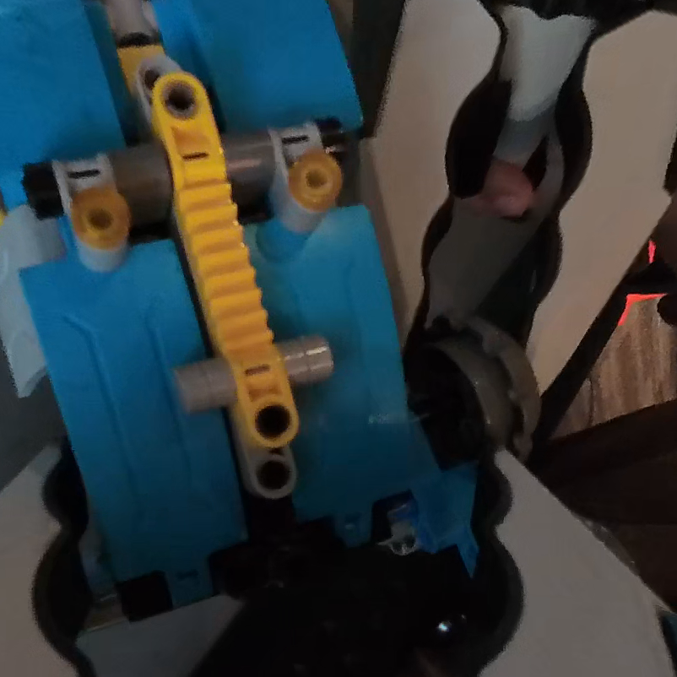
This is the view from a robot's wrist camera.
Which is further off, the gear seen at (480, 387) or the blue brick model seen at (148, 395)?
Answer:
It's the gear.
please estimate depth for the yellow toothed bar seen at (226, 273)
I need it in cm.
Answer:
I'd say 10.4 centimeters.
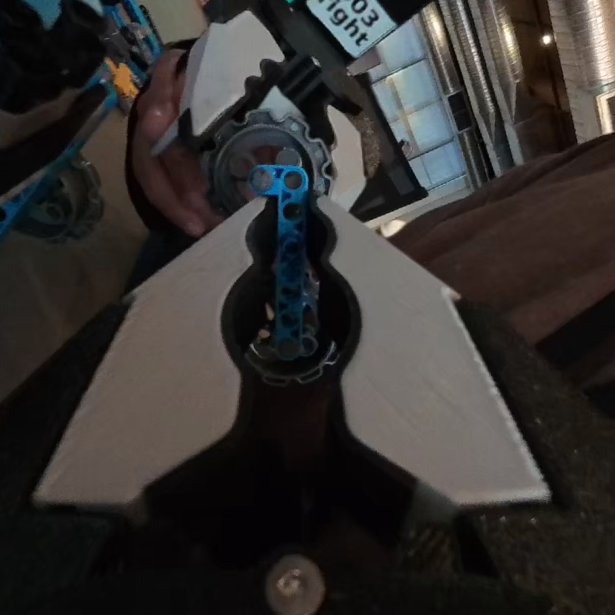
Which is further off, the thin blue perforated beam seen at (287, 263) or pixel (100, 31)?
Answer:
It's the thin blue perforated beam seen at (287, 263).
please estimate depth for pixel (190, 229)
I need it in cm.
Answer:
I'd say 27.1 centimeters.
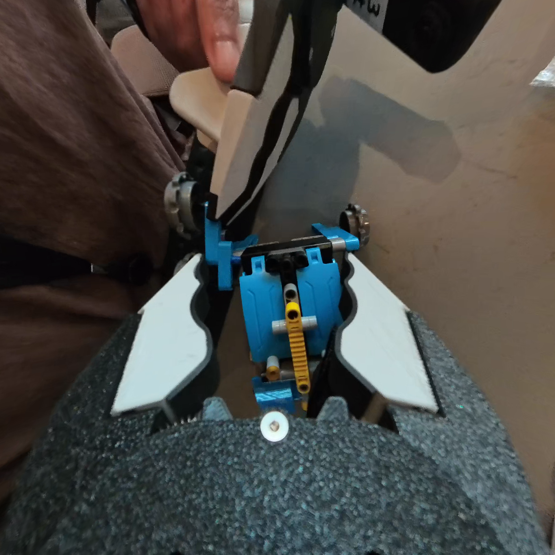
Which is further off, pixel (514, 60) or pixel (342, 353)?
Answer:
It's pixel (514, 60).
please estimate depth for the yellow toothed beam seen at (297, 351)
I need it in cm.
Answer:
I'd say 12.1 centimeters.
